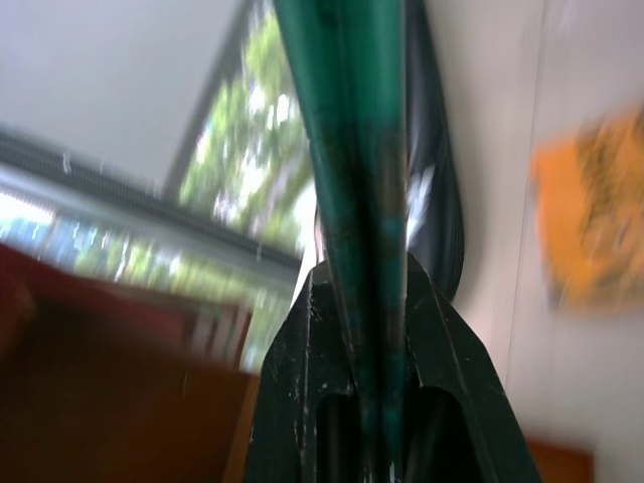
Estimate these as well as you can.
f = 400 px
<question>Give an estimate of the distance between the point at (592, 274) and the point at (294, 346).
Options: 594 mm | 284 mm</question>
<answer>284 mm</answer>
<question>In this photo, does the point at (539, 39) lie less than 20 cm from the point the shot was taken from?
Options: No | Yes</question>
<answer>No</answer>
